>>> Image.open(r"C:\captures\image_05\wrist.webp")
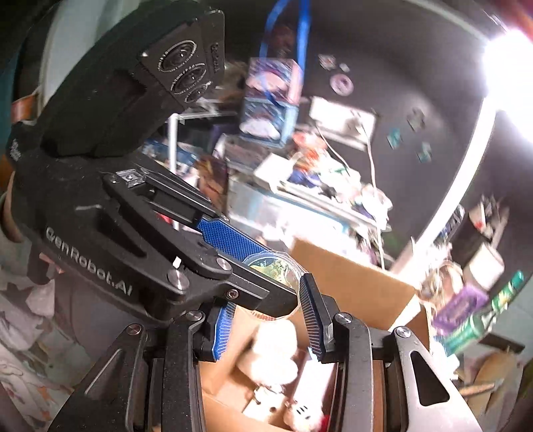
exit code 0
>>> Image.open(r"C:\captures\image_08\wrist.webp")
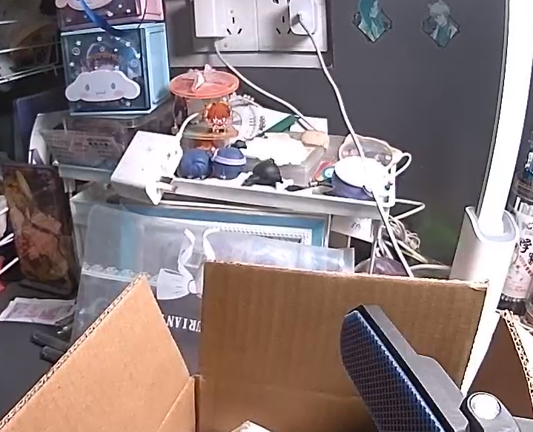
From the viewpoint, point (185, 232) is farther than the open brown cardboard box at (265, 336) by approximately 0.140 metres.
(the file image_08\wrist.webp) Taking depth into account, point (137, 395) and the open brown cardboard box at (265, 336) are 0.072 metres apart.
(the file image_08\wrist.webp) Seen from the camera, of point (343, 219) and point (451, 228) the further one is point (451, 228).
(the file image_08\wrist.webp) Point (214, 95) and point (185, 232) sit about 0.136 metres from each other.
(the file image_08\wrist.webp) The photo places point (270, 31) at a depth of 0.519 metres.
